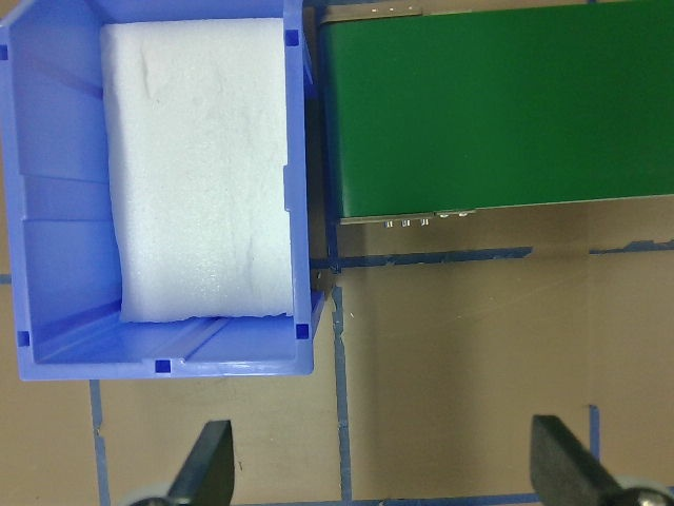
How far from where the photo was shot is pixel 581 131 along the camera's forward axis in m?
0.375

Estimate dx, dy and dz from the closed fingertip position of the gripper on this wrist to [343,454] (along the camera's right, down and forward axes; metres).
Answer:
(-0.010, 0.135, 0.306)

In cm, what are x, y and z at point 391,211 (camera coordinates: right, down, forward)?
(3.9, -3.2, 38.6)

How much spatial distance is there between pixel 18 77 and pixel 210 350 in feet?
0.760

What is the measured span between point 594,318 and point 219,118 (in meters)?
0.384

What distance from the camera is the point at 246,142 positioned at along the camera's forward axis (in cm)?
42.4

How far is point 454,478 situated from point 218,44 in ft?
1.483

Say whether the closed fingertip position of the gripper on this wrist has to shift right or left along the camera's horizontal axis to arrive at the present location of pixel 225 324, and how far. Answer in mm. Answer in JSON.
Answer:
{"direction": "left", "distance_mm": 113}

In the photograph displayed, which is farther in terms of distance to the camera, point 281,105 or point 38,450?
point 38,450

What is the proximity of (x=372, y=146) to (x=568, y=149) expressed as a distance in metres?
0.151

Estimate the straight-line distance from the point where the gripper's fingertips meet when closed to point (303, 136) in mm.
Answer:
216

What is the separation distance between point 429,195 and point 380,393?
0.196m

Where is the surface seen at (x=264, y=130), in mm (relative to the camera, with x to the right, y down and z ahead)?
(-67, -106, 423)

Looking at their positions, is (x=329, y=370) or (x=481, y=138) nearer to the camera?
(x=481, y=138)

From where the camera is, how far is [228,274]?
16.98 inches

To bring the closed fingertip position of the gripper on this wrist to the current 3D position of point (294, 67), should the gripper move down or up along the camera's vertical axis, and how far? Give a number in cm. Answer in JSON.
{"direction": "up", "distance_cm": 18.2}

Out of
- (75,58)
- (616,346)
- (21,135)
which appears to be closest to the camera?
(21,135)

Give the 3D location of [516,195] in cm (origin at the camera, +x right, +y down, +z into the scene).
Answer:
(13.7, -4.4, 38.1)

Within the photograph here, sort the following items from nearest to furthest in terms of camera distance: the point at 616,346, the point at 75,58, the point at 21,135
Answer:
the point at 21,135, the point at 75,58, the point at 616,346

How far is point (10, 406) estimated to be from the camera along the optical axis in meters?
0.468

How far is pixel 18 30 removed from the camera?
0.333m

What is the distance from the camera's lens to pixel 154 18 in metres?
0.420

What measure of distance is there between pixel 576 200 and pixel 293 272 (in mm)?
227

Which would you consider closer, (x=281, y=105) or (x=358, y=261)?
(x=281, y=105)

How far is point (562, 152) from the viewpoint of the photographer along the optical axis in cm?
37.7

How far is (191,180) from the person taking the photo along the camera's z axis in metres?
0.427

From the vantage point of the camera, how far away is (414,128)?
381 millimetres
